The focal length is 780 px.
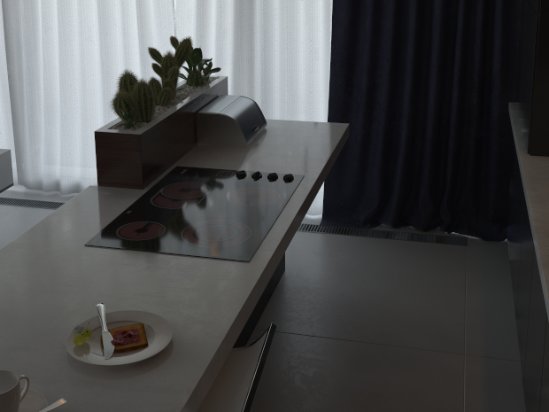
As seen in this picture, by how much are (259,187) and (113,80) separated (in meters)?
2.12

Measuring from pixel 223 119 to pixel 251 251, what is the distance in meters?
1.07

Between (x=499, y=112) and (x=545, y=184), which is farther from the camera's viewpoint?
(x=499, y=112)

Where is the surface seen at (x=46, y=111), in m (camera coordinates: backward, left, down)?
(-4.76, 1.40, -0.58)

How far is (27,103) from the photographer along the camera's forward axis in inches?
187

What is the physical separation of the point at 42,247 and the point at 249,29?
2321 mm

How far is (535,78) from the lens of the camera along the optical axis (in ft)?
9.91

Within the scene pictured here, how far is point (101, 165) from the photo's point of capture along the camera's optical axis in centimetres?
280

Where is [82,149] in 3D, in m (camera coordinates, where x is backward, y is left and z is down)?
(-4.80, 1.18, -0.35)

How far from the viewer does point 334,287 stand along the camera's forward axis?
12.3ft

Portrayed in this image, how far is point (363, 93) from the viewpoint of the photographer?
4.19m

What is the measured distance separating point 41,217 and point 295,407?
7.60ft

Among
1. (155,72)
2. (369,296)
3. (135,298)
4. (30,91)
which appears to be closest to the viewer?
(135,298)

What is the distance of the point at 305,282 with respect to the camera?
3814 millimetres

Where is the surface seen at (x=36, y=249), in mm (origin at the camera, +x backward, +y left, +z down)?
(-2315, 693, 124)

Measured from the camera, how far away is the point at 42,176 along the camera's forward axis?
4.95 meters

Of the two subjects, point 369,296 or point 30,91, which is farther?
point 30,91

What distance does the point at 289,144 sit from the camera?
3.30 meters

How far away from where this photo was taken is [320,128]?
354cm

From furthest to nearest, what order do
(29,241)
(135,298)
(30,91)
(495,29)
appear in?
(30,91) > (495,29) > (29,241) > (135,298)

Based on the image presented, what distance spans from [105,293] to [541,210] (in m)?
1.42

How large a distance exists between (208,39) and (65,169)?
127 centimetres

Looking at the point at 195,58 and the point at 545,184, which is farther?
the point at 195,58
